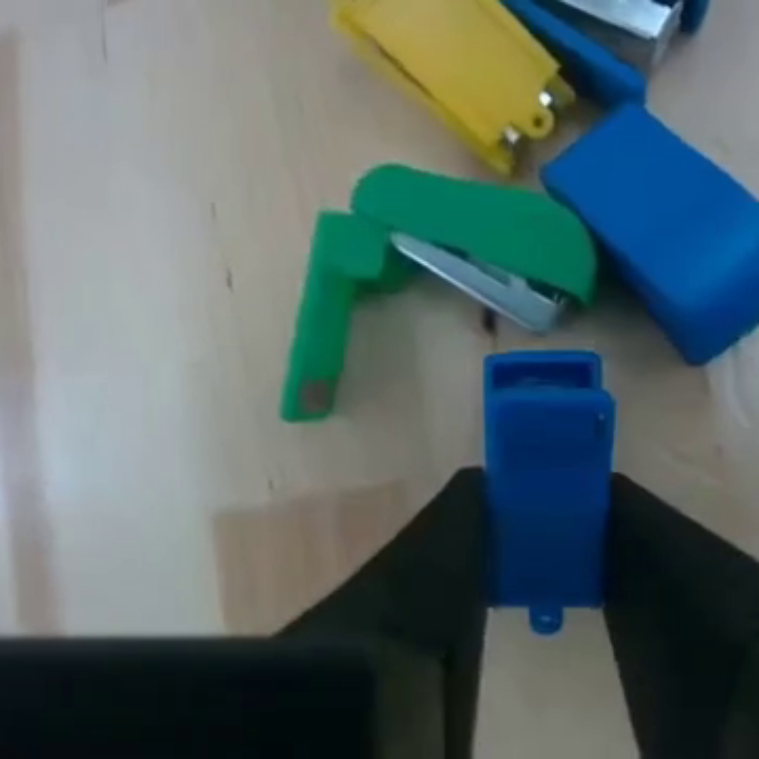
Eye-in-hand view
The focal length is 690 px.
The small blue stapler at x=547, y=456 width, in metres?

0.015 m

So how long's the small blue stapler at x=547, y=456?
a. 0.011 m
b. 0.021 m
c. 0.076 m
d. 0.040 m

d. 0.040 m

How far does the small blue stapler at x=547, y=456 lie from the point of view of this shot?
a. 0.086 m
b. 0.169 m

a. 0.086 m

